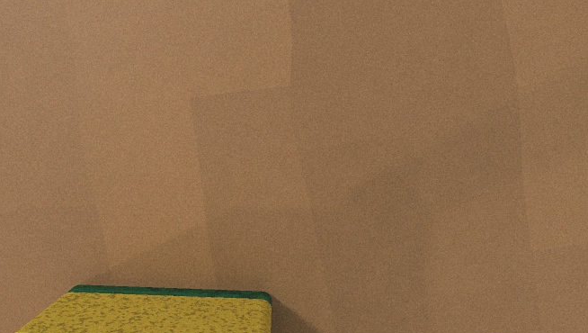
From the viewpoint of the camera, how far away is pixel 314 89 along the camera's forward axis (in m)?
0.154

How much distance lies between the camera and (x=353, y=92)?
154mm

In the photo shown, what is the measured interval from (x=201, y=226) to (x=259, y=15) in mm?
59

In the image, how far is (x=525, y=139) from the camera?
156mm

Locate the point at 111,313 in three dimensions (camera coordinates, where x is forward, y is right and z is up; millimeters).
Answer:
(133, -43, -35)

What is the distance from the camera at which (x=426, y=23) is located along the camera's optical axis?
0.502ft

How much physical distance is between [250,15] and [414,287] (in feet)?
0.285

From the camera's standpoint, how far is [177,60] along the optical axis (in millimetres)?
152

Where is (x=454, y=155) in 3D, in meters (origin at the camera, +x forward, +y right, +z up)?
(0.156, 0.044, 0.003)

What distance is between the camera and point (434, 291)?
158 millimetres

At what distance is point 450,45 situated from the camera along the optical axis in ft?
0.504

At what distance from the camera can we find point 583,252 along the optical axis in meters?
0.159

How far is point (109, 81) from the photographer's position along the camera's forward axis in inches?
5.99

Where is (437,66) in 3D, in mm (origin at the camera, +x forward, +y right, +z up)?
(154, 39, 27)

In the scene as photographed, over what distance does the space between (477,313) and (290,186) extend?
64 mm
